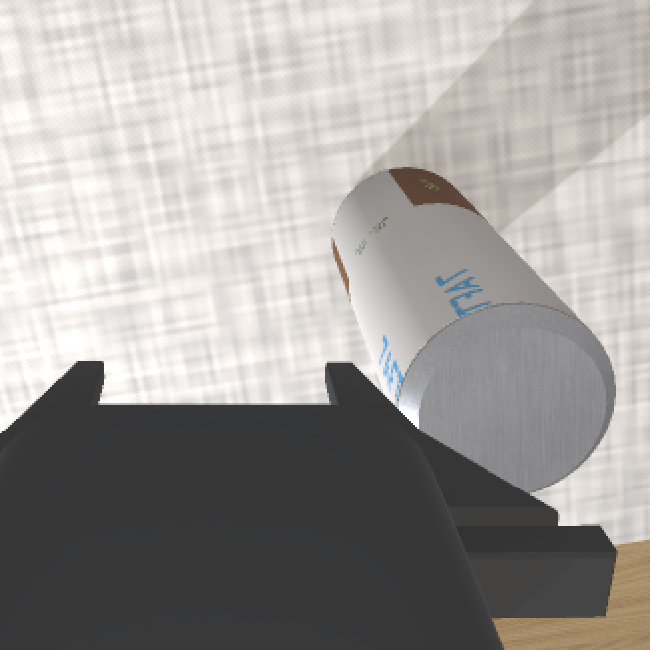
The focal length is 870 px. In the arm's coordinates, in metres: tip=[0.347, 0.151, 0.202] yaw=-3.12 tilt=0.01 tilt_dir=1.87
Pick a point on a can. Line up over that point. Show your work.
Can: pixel (469, 331)
Going straight down, the gripper lands at: (216, 152)
Offset right in the picture ≈ 0.058 m
Offset up in the picture ≈ -0.010 m
Picture right, in the arm's axes = (cos(yaw), sin(yaw)) = (cos(-3.12), sin(-3.12)) = (-1.000, -0.022)
Picture up, in the arm's axes = (-sin(yaw), cos(yaw)) = (0.022, -1.000)
Move = offset right · picture right + offset up · picture up = 0.058 · (-1.000, -0.022) + (-0.010) · (0.022, -1.000) = (-0.058, 0.009) m
New position = tip + move = (0.347, 0.151) + (-0.058, 0.009) = (0.289, 0.160) m
Length of the move = √((-0.058)² + 0.009²) = 0.059 m
Lined up to begin with (within 0.02 m)? 0.059 ≥ 0.02, so no
